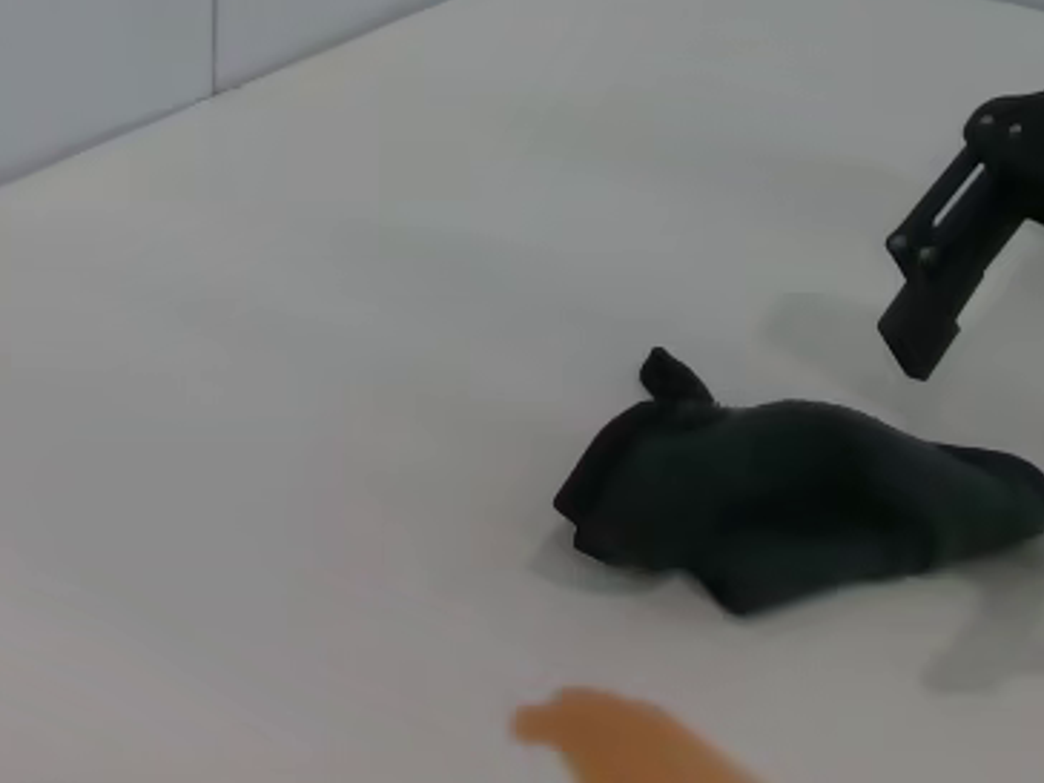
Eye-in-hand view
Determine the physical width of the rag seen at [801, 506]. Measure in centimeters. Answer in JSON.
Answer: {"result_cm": 5.8}
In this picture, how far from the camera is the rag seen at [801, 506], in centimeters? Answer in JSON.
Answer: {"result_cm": 47.6}
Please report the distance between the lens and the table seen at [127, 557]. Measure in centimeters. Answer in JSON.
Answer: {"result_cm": 46.9}
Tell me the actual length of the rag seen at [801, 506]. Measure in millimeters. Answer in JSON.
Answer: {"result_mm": 112}
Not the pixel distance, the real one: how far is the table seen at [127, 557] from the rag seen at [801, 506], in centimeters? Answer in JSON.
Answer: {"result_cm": 18.2}
